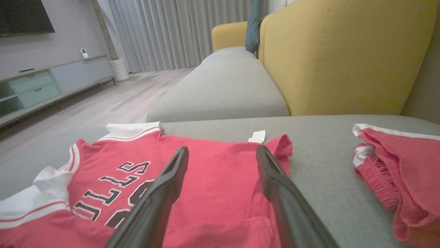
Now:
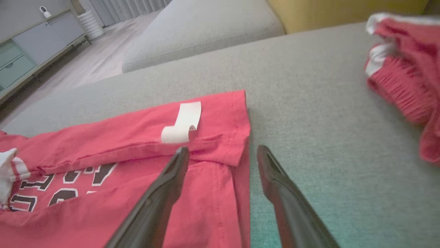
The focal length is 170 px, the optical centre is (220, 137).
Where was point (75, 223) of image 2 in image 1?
out of view
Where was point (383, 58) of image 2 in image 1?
[364, 156]
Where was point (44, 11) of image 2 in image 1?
[83, 52]
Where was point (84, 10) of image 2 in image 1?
[118, 57]
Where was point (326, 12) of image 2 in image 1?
[322, 102]
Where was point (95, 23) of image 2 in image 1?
[123, 69]
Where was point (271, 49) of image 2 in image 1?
[279, 128]
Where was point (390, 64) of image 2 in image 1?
[369, 162]
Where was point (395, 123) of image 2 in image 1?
[375, 206]
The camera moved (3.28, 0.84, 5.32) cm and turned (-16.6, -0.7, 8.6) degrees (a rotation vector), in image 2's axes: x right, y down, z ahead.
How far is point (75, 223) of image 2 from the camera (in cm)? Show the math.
Same point in image 1: out of view, so can't triangulate
Depth by eye ~ 14.4 cm
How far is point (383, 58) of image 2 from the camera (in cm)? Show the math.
Same point in image 1: (364, 156)
Lens distortion: too large to triangulate
Depth by eye ~ 14.7 cm
